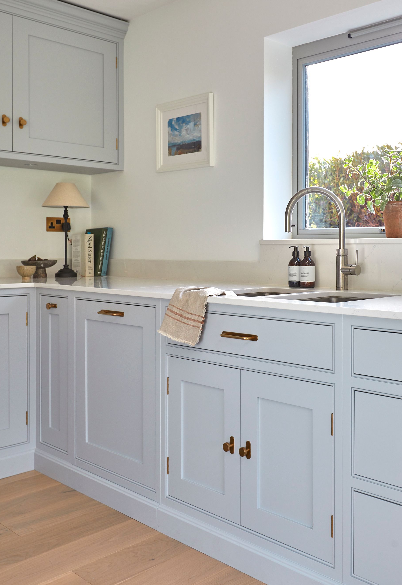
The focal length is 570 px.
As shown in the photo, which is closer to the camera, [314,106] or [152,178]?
[314,106]

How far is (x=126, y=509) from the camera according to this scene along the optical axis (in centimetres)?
223

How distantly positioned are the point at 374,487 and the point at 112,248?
226 cm

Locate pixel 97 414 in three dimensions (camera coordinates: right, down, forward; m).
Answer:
(-0.43, 0.51, 2.38)

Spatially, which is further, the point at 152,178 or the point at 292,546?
the point at 152,178

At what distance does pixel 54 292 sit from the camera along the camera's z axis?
2583 millimetres

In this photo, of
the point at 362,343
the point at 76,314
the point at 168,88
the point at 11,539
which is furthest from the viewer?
the point at 168,88

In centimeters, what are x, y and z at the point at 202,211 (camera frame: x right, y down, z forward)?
(1, -40, 281)

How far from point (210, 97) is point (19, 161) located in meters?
1.04

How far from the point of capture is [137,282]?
8.97 ft

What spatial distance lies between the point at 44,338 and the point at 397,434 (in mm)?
1761

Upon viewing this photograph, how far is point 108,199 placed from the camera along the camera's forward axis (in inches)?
133

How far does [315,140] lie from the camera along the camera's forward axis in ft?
8.45

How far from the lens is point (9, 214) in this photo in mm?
3126

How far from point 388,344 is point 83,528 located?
4.51 feet

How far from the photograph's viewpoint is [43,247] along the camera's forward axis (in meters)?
3.30

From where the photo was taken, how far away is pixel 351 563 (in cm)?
152

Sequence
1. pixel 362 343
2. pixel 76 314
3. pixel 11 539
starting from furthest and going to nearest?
pixel 76 314 > pixel 11 539 > pixel 362 343

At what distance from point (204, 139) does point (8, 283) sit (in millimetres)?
1145

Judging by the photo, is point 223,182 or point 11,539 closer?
point 11,539

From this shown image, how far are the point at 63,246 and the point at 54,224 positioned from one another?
0.15m

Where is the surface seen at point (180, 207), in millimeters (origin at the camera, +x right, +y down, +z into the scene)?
(-107, -436, 2928)

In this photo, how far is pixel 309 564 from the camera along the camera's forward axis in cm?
162
